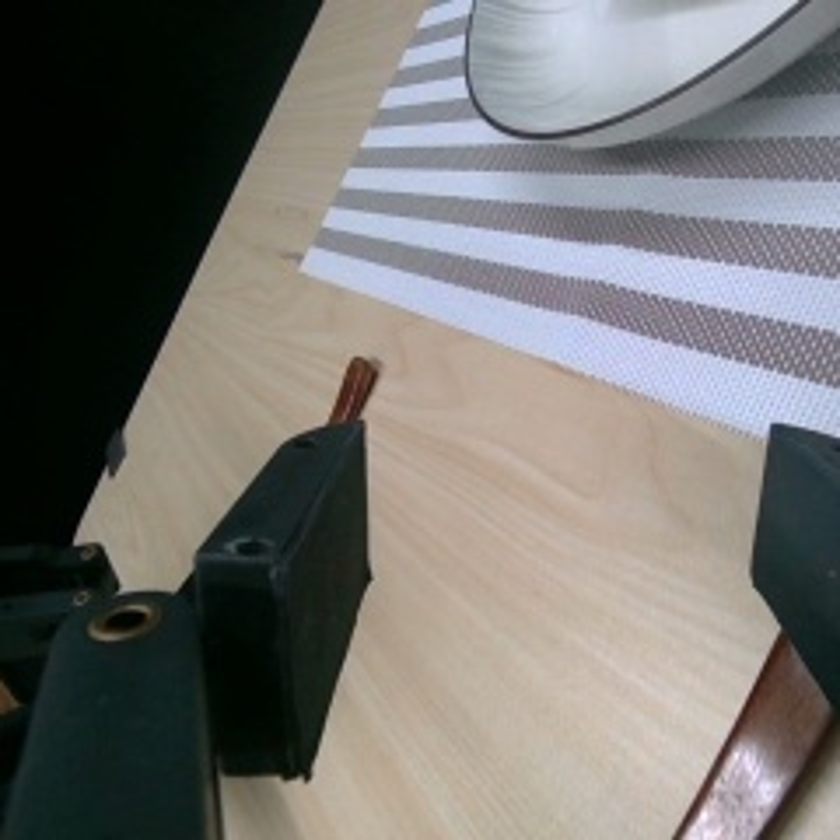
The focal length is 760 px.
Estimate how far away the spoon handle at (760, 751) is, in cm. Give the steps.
True size ≈ 1.4 cm
Endpoints: (730, 736), (804, 775)
Apparent size = √((804 − 730)² + (775 − 736)²) = 84 px
Depth = focal length × true size / apparent size = 760 × 1.4 / 84 = 12.7 cm
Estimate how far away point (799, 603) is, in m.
0.090
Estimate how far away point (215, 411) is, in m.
0.426
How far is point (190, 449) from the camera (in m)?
0.437
